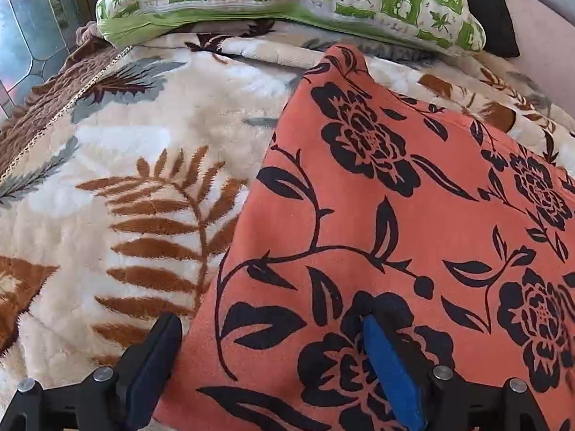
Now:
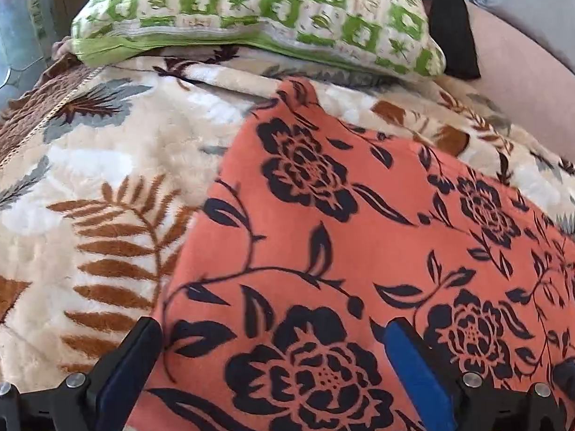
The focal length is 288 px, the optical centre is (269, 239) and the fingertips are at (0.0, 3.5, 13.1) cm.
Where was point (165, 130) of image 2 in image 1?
[204, 103]
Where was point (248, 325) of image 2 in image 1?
[317, 311]
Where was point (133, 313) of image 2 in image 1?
[174, 298]
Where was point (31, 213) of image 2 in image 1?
[60, 194]
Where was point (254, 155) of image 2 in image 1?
[312, 119]
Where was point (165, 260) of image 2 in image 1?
[211, 238]
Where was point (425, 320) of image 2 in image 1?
[497, 299]
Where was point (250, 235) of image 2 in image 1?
[316, 209]
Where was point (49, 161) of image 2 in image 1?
[78, 140]
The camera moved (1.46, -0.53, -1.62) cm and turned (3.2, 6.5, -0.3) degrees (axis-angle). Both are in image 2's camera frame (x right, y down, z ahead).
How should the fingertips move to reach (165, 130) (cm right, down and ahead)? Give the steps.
Same point in image 1: (204, 103)
Lens distortion: too large to triangulate
Depth by eye ≈ 23.7 cm
Right of the camera ≈ -9.5 cm
Down from the camera ≈ -10.0 cm
Offset = (right, down, depth) − fingertips = (-9.5, -10.0, 23.7) − (0.0, 3.5, 13.1) = (-9.5, -13.5, 10.6) cm
Between the fingers? no
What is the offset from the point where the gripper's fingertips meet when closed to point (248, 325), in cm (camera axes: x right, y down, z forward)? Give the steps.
Same point in image 1: (317, 311)
Lens distortion: small
Without the rotation = (317, 311) rotated by (-3.2, -6.5, 0.3) degrees = (284, 328)
Shift in x = 284 − 248 = 36 px
Pixels from centre = 284 − 269 = 15 px
Depth = (focal length × move right − pixels from centre × move ahead) / shift = (288 × 1.46 − 15 × (-1.62)) / 36 = (420.48 − (-24.3)) / 36 = 444.78 / 36 = 12.4 cm
Right of the camera ≈ -1.0 cm
Down from the camera ≈ 3.8 cm
Offset = (right, down, depth) − fingertips = (-1.0, 3.8, 12.4) − (0.0, 3.5, 13.1) = (-1.0, 0.3, -0.7) cm
Between the fingers? yes
